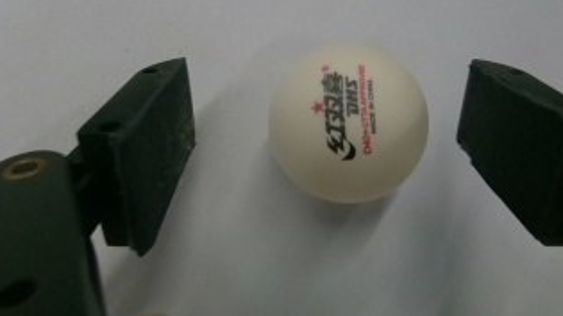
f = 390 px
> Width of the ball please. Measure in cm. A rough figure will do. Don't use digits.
four centimetres
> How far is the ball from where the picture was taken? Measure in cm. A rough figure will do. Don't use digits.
eight centimetres
